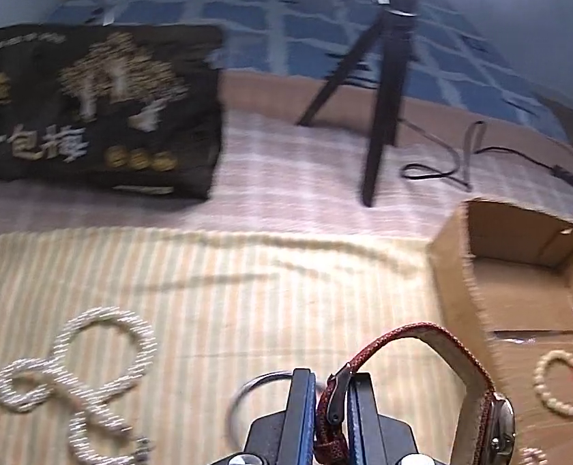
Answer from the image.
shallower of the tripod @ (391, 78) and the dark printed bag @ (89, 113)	dark printed bag
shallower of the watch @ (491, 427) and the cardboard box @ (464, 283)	watch
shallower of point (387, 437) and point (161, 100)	point (387, 437)
